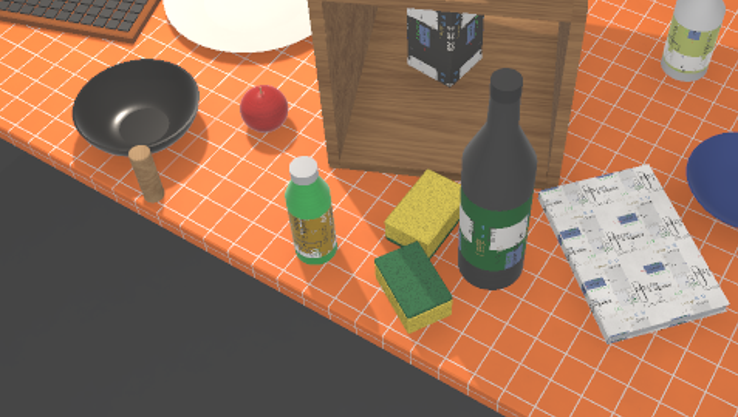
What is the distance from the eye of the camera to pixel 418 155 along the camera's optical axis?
47.52 inches

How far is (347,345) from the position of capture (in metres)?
2.108

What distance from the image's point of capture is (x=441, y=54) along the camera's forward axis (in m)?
1.238

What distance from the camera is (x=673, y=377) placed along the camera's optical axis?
1.024m

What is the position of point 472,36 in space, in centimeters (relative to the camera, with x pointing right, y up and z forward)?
(13.4, 22.3, 124.7)

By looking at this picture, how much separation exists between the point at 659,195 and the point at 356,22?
16.92 inches

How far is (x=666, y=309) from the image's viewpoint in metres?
1.056

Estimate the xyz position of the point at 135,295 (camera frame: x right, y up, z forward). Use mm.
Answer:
(-523, -196, 2212)

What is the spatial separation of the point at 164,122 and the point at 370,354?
3.146 ft

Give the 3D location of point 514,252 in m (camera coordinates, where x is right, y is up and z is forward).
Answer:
(0.158, -0.048, 1.050)

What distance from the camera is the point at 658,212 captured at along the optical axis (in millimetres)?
1135

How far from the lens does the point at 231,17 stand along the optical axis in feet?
4.565

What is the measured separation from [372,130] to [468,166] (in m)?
0.293

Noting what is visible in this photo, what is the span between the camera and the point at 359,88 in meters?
1.281

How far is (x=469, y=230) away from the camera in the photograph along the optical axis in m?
1.031
